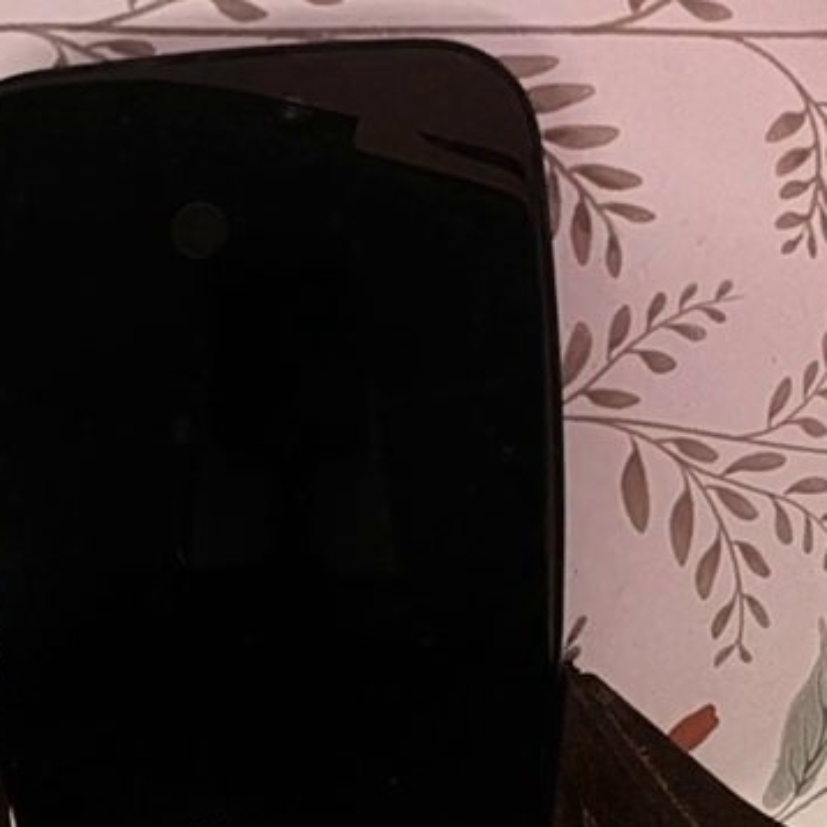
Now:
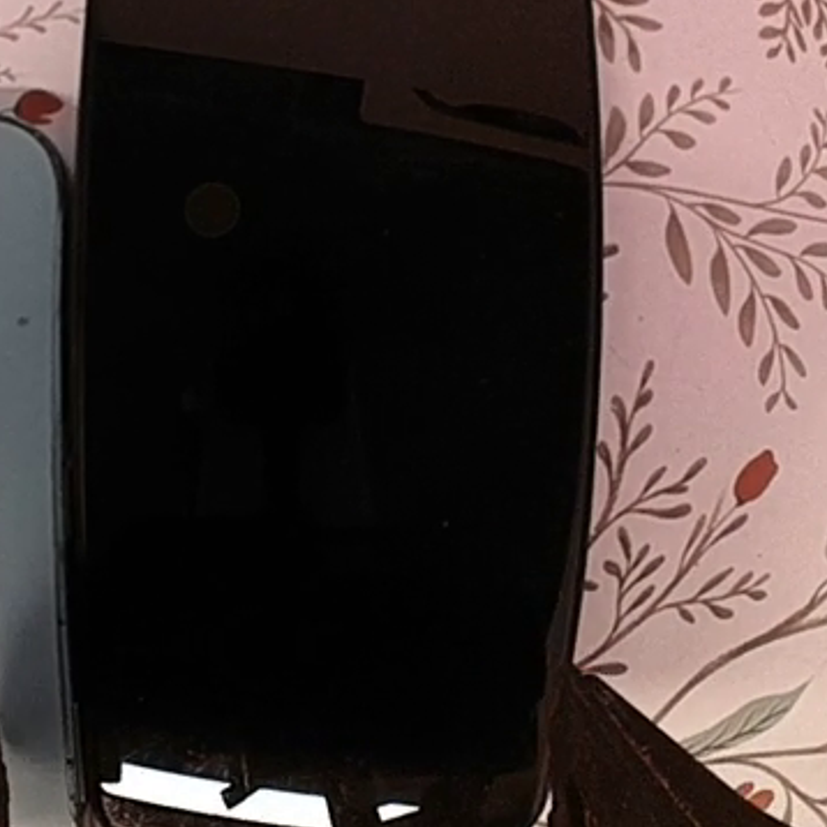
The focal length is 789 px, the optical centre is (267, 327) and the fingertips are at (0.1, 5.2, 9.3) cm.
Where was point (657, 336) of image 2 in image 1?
[594, 588]
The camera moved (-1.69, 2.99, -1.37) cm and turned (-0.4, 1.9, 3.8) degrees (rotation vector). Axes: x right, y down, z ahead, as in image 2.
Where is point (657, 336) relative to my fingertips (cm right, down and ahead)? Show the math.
In image 1: (594, 588)
Lens distortion: too large to triangulate
Estimated depth ~ 11.0 cm
Right of the camera ~ 5.9 cm
Down from the camera ~ 0.1 cm
Offset = (right, down, depth) - fingertips = (5.9, 0.1, 11.0) - (0.1, 5.2, 9.3) = (5.8, -5.1, 1.7) cm
Is that point where the fingertips would close? no
